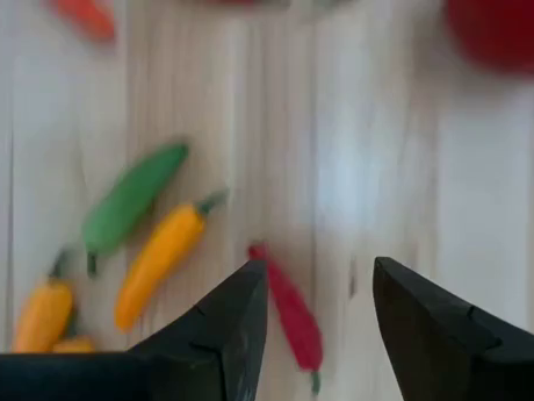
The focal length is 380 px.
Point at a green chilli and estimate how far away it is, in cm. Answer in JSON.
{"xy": [112, 220], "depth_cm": 14.3}
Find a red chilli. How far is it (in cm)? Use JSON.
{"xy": [302, 333], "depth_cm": 15.7}
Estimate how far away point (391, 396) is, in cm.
16.3
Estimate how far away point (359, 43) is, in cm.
16.2
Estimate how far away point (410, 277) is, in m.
0.090
